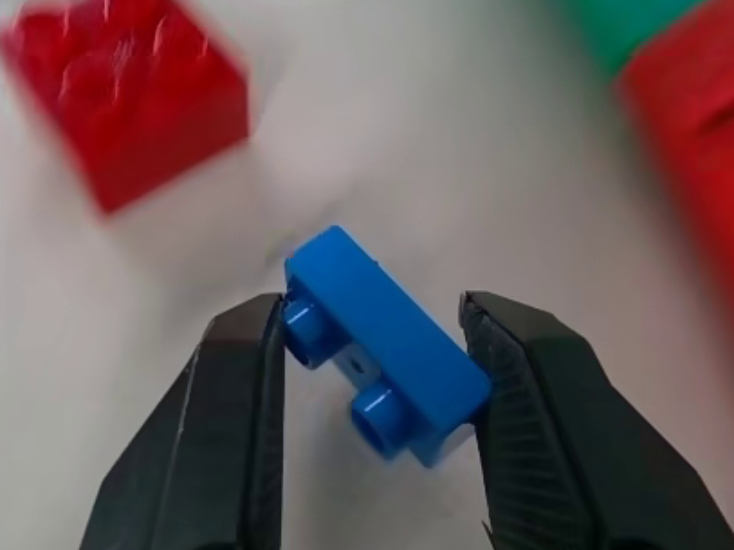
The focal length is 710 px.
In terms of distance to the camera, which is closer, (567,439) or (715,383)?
(567,439)

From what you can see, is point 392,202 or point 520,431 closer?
point 520,431

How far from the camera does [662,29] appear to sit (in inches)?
4.32

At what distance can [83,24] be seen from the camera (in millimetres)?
114

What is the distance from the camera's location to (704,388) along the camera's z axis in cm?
12.1

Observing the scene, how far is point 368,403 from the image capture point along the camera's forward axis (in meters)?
0.090

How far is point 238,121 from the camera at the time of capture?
5.09 inches

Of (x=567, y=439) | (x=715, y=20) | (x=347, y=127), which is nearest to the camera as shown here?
(x=567, y=439)

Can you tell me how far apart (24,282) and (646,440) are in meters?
0.105

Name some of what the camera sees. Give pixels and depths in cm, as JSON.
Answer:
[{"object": "red studded brick", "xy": [128, 80], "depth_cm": 11.1}]

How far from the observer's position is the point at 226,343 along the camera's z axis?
80 millimetres

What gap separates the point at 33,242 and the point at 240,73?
50 mm

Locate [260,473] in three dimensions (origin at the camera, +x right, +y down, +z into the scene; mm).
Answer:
(-10, 18, 64)

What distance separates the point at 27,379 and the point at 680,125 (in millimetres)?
111

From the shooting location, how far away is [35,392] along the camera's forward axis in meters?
0.115

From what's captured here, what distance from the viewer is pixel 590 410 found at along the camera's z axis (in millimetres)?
71

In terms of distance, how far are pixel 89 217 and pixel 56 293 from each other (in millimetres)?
16

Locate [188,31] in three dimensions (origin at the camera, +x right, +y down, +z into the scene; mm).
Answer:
(-30, -41, 117)
